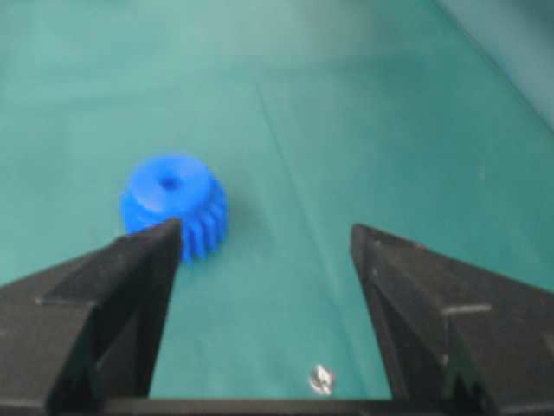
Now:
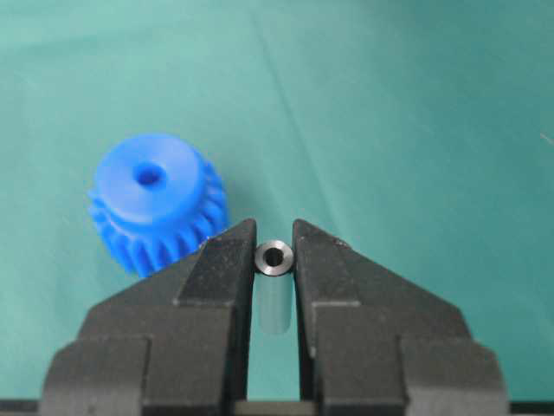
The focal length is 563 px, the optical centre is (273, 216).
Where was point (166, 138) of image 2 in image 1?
[183, 156]
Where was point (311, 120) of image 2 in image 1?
[296, 156]
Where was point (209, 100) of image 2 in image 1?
[216, 138]
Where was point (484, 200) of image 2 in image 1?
[430, 219]
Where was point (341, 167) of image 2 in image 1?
[318, 191]
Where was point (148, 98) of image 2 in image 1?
[167, 135]
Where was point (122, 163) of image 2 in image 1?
[149, 171]
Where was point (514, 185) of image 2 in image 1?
[455, 209]
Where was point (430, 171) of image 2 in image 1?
[389, 196]
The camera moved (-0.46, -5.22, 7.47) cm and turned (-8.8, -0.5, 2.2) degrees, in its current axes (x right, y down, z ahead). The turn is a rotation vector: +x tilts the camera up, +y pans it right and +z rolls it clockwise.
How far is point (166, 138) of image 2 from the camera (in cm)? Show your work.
Same point in image 1: (183, 156)
Lens distortion: small
With the camera's turn undone = (183, 156) rotated by (8.8, 0.5, -2.2) degrees = (182, 70)
Parallax in y = 70 - 138 = -68 px
Pixels from centre = 70 - 216 = -146 px
Depth = (focal length · move down - pixels from centre · move ahead) / parallax = (563 · (-5.22) - (-146) · 7.47) / (-68) = (-2938.86 - (-1090.62)) / (-68) = -1848.24 / (-68) = 27.2 cm
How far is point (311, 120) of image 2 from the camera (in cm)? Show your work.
Same point in image 1: (296, 156)
Lens distortion: small
With the camera's turn undone = (296, 156) rotated by (8.8, 0.5, -2.2) degrees = (298, 65)
Parallax in y = 65 - 120 = -55 px
Pixels from centre = 65 - 216 = -151 px
Depth = (focal length · move down - pixels from centre · move ahead) / parallax = (563 · (-5.22) - (-151) · 7.47) / (-55) = (-2938.86 - (-1127.97)) / (-55) = -1810.89 / (-55) = 32.9 cm
